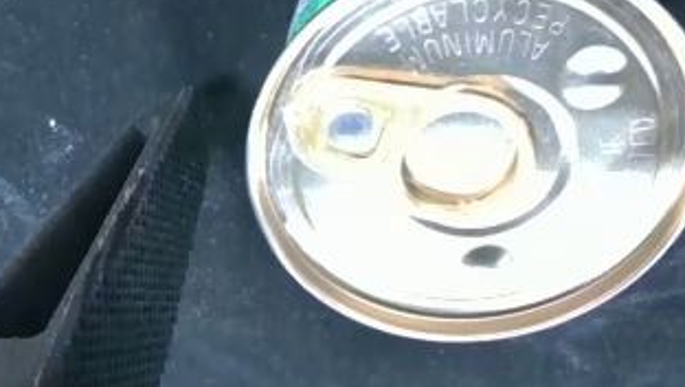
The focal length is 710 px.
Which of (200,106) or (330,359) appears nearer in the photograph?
(200,106)

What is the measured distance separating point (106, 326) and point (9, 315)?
0.41 inches

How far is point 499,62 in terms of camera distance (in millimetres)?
86

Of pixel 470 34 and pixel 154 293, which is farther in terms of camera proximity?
pixel 154 293

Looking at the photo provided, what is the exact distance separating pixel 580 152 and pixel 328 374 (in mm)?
105

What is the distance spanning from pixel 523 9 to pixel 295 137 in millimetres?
33

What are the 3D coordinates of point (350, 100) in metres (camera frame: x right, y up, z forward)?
(0.001, 0.012, 0.089)

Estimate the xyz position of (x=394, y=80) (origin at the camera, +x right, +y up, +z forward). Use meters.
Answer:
(0.007, 0.014, 0.087)

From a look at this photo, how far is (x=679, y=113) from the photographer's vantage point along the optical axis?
0.294ft

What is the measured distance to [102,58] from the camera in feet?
0.421

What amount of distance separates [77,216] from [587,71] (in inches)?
2.72

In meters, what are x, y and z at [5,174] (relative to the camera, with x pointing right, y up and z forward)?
(-0.065, 0.004, 0.145)

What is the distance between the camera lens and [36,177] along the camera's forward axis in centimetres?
14.5

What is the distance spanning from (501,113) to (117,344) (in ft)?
0.185

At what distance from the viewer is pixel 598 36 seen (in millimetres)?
83

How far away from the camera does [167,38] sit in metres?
0.126

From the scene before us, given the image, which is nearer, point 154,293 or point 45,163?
point 154,293

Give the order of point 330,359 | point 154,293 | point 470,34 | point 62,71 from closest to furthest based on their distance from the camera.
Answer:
point 470,34, point 154,293, point 62,71, point 330,359

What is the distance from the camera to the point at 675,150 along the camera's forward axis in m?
0.093

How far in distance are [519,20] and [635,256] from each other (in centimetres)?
4.6

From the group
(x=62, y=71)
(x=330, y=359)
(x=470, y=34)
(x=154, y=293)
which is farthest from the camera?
(x=330, y=359)

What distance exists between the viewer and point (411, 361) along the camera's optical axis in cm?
17.6

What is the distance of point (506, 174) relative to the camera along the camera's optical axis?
96 millimetres
